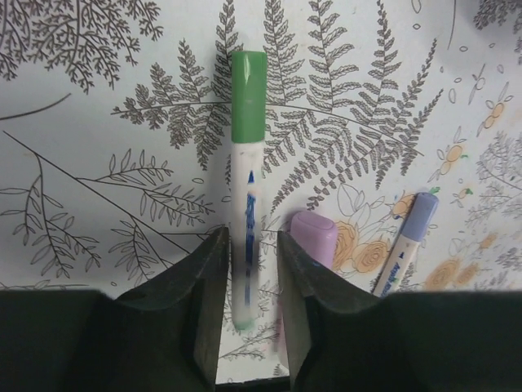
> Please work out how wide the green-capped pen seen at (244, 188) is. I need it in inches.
Approximately 0.4in.
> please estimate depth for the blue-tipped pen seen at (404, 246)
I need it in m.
Close to 0.210m.
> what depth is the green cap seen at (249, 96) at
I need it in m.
That's 0.107m.
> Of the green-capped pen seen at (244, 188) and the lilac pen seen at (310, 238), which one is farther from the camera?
The farther one is the lilac pen.
